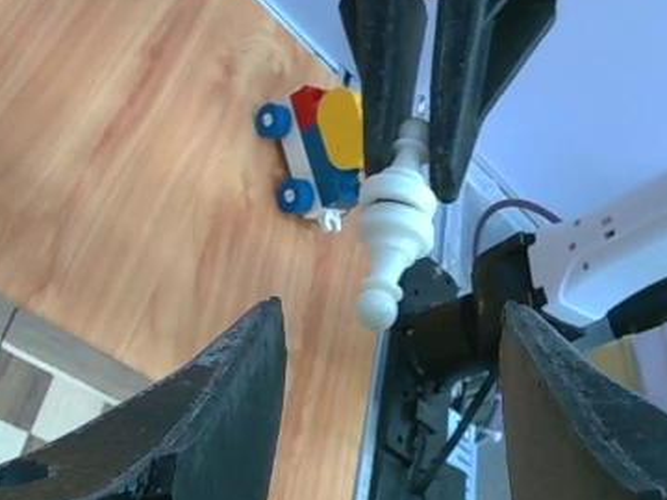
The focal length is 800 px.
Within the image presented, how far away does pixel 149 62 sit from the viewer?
1.866 ft

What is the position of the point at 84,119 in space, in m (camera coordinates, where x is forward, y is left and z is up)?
(0.505, 0.152, 0.081)

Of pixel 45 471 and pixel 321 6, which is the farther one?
pixel 321 6

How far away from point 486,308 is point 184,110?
0.261 m

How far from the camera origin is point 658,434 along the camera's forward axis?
8.5cm

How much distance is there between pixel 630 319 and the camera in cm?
93.1

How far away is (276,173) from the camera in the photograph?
0.625 m

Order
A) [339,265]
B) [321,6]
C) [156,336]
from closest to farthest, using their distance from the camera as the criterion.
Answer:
[156,336] < [339,265] < [321,6]

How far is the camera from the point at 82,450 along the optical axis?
0.082 m

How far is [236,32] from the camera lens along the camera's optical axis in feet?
2.157

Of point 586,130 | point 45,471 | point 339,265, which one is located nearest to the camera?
point 45,471

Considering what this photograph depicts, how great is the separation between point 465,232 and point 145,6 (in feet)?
1.265

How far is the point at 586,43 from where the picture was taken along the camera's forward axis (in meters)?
0.772

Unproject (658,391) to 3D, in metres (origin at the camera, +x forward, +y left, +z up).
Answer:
(0.809, -0.337, -0.147)

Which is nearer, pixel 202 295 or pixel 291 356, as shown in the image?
pixel 202 295

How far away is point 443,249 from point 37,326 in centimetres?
44.1

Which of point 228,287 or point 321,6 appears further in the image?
point 321,6

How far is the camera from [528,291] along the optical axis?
560mm

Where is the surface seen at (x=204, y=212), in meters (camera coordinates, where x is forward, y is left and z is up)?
(0.552, 0.086, 0.026)

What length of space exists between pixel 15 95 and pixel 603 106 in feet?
1.932

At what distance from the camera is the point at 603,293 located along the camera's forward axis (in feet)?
1.761

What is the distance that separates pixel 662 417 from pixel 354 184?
20.66 inches

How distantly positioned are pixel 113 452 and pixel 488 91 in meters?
0.135
